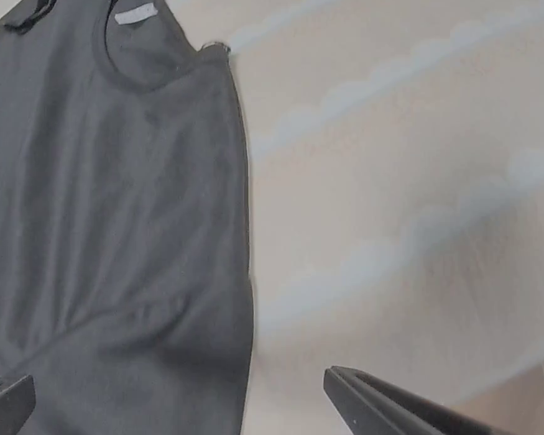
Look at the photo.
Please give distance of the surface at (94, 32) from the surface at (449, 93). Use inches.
10.3 in.
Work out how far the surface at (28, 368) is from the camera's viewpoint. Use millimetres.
138 mm.
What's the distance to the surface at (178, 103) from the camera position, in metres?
0.178 m.
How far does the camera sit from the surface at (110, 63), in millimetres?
203 mm.
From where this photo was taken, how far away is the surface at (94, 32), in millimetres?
220 mm.
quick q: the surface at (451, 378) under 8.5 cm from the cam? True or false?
False.
